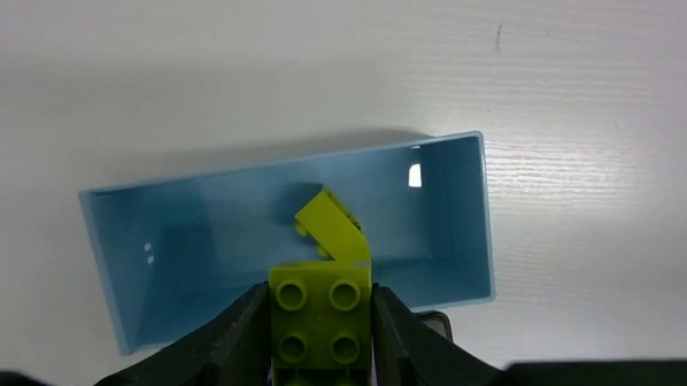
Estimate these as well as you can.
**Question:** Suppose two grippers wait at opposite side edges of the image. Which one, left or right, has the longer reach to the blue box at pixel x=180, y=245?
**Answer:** right

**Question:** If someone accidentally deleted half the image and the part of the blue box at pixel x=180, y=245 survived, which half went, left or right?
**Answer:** right

